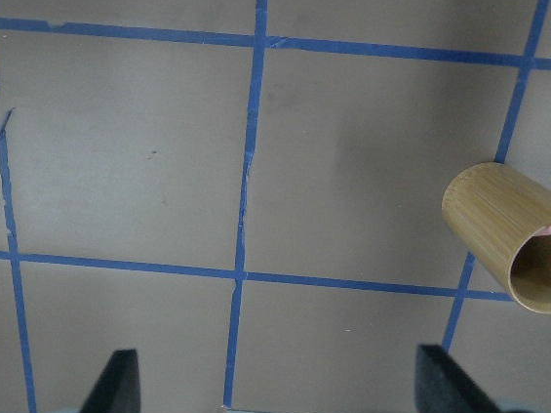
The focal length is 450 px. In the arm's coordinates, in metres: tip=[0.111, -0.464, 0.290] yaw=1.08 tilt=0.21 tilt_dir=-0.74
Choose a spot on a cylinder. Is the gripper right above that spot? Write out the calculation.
Cylinder: at (502, 233)
Spot straight below the gripper: (269, 163)
Offset right in the picture ~ 0.179 m
Offset up in the picture ~ -0.032 m
Picture right, in the arm's axes = (cos(yaw), sin(yaw)) = (cos(1.08), sin(1.08)) = (0.471, 0.882)
Picture up, in the arm's axes = (-sin(yaw), cos(yaw)) = (-0.882, 0.471)
Move = offset right * picture right + offset up * picture up = 0.179 * (0.471, 0.882) + (-0.032) * (-0.882, 0.471) = (0.113, 0.143) m
Goal = tip + move = (0.111, -0.464) + (0.113, 0.143) = (0.224, -0.321) m
Length of the move = sqrt(0.113**2 + 0.143**2) = 0.182 m
Lined up (within 0.02 m)? 0.182 >= 0.02, so no
